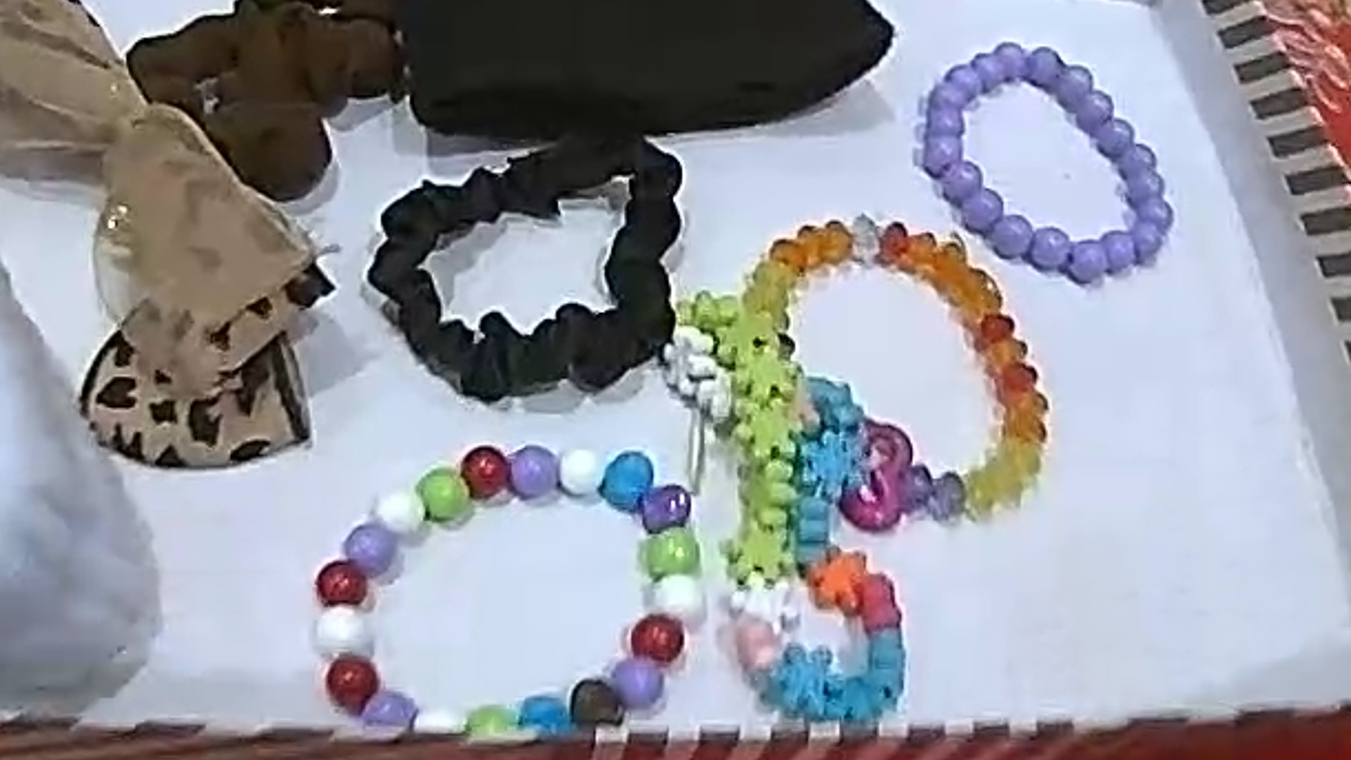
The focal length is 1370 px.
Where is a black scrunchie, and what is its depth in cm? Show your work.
Location: (490, 362)
Edge pixels: (372, 291), (666, 256)
Size in pixels = √((666 - 372)² + (291 - 256)²) = 296 px
Physical size ≈ 6.1 cm
Depth = focal length · physical size / size in pixels = 1370 · 6.1 / 296 = 28.2 cm
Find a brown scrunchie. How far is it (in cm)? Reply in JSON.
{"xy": [304, 43], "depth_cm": 28.8}
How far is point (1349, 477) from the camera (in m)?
0.27
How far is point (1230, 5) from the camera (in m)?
0.32
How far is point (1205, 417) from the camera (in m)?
0.29
